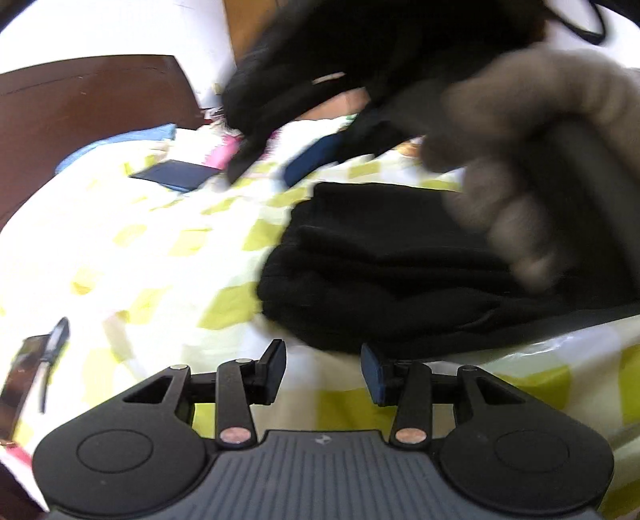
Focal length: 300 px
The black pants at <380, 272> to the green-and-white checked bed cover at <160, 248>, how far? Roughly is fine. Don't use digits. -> Twenty-nine centimetres
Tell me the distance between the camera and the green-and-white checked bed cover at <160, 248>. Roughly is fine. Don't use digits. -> Thirty-four centimetres
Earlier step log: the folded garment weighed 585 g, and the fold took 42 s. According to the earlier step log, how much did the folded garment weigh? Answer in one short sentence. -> The folded garment weighed 585 g.
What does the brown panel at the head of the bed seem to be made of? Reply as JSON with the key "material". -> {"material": "wood"}
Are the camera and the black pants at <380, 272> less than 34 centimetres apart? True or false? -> True
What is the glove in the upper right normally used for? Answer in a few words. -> Covering and protecting the hand
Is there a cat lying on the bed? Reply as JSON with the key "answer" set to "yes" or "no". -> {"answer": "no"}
